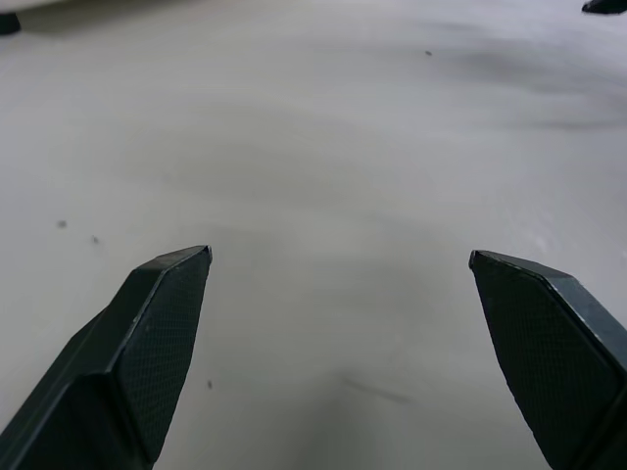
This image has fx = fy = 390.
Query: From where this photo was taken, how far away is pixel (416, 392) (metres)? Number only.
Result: 0.107
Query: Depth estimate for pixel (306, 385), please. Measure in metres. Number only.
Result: 0.107
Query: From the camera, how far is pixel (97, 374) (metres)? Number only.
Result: 0.055
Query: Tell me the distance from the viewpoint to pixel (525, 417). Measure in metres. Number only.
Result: 0.073
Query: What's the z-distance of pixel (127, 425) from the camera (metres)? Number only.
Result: 0.061
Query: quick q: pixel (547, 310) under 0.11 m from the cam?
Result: yes
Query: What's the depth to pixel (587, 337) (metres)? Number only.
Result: 0.062
